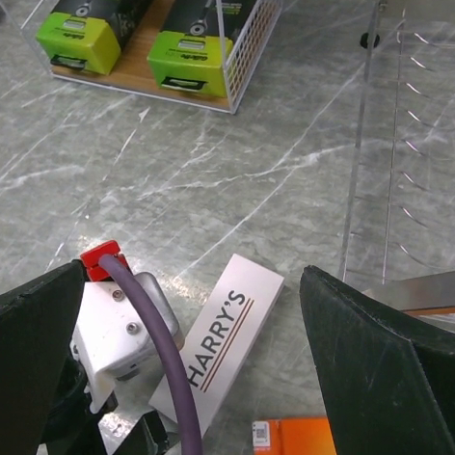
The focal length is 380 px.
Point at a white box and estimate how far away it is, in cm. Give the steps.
Position in the image: (221, 336)
Opposite edges: (191, 329), (245, 357)
Apparent span = √((245 - 191)² + (357 - 329)²) = 61 px
Real span ≈ 5.7 cm
Depth = focal length · real span / apparent span = 380 · 5.7 / 61 = 35.5 cm
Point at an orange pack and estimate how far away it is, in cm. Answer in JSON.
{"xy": [289, 438], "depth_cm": 32.4}
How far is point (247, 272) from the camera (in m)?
0.378
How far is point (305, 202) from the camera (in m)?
0.430
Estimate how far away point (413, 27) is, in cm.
49.8
